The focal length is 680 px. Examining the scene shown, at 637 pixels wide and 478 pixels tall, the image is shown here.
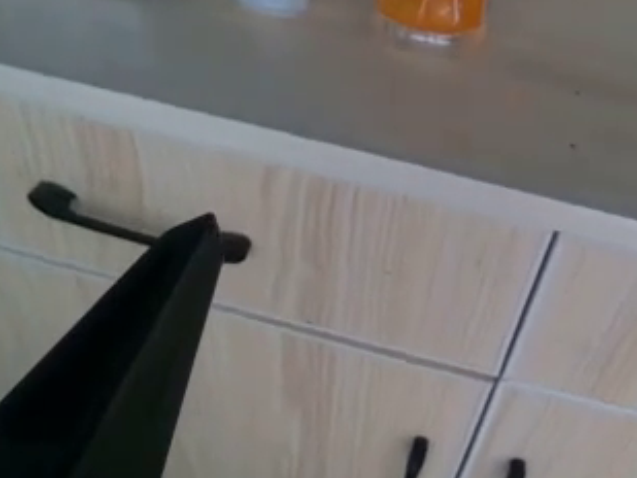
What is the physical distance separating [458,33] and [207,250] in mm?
300

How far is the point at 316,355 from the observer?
0.45 metres

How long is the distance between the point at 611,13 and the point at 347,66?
199 mm

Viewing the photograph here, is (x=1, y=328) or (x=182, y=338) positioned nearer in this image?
(x=182, y=338)

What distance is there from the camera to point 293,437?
56.4cm

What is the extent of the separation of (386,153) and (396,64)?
3.05 inches

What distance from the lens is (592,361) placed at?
0.37m

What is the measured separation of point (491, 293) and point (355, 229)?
0.265 feet

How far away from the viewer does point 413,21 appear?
1.216 feet

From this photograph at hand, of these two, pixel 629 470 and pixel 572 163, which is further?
pixel 629 470

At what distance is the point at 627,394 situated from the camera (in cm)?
38.1

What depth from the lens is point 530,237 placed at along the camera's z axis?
0.32m

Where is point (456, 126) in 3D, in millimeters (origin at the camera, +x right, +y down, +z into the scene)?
(72, -58, 345)

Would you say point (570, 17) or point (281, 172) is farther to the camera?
point (570, 17)

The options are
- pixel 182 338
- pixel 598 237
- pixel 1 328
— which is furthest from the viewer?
pixel 1 328

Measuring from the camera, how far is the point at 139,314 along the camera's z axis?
0.10 m

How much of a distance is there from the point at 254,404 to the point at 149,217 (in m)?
0.20

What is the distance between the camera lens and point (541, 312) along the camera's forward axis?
351 millimetres

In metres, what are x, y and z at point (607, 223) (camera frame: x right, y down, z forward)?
(0.137, -0.007, 0.303)

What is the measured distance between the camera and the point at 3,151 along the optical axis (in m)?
0.40

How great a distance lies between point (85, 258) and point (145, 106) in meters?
0.14

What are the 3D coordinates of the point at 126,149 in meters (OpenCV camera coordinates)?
(-0.095, -0.045, 0.364)

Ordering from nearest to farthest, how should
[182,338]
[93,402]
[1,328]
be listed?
1. [93,402]
2. [182,338]
3. [1,328]
